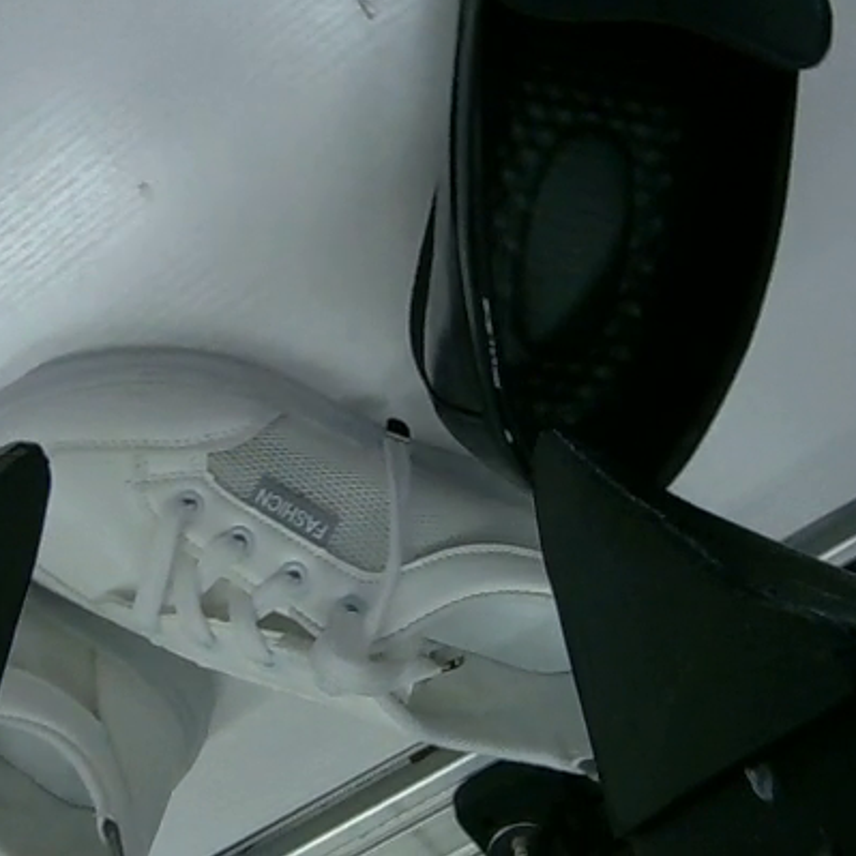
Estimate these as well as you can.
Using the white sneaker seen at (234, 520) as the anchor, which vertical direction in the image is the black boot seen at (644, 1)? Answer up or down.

up

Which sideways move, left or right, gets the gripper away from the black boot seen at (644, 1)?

left

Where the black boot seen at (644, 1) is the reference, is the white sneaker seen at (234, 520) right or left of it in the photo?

left

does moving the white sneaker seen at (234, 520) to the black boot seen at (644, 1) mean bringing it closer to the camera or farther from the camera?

closer

